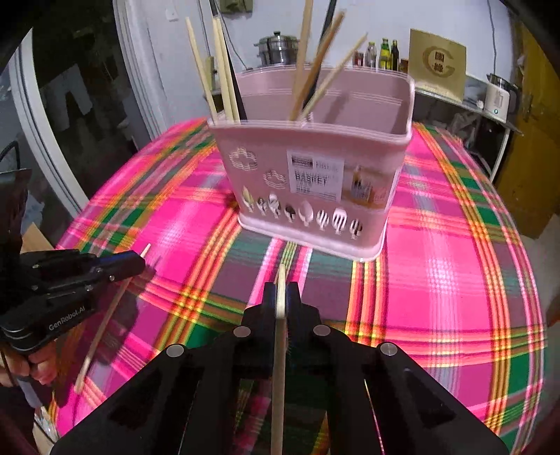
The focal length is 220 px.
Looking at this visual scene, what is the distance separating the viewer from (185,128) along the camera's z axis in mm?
494

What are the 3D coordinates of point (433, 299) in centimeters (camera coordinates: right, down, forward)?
(12.6, 5.2, 13.7)

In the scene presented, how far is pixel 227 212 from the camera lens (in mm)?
235

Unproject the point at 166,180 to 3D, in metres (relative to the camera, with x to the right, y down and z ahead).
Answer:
(-0.185, -0.090, 0.313)

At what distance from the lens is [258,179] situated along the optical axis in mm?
165

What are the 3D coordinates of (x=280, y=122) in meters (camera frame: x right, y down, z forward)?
(0.002, -0.093, 0.162)

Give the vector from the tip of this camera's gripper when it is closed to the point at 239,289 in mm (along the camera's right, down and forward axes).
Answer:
(-33, 8, 41)

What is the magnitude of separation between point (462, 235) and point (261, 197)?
215 mm

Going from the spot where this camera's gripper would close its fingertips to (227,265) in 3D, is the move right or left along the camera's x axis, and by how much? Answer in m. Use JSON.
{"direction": "left", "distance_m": 0.047}

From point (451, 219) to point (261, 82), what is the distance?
251mm

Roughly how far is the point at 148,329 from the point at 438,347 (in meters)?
0.237

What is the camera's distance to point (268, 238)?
0.203m

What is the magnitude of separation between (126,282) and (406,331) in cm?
26.5

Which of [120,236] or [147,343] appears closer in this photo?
[147,343]

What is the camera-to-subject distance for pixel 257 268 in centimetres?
18.2

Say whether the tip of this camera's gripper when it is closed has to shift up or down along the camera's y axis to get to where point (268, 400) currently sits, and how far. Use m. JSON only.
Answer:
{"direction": "down", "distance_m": 0.073}

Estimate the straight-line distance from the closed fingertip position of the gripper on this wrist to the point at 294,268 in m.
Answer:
0.050

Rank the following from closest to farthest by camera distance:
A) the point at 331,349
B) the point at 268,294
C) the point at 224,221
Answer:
the point at 331,349 < the point at 268,294 < the point at 224,221

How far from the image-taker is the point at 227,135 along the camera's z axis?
14.3cm

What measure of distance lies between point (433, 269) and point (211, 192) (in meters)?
0.266

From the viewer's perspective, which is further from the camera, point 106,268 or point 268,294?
point 106,268

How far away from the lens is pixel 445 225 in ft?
0.597

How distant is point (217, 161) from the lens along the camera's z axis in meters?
0.323

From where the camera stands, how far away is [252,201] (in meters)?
0.190

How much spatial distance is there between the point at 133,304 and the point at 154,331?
1.69 inches

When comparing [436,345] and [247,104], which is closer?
[436,345]

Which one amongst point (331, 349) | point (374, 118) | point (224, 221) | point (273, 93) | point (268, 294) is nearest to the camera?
point (331, 349)
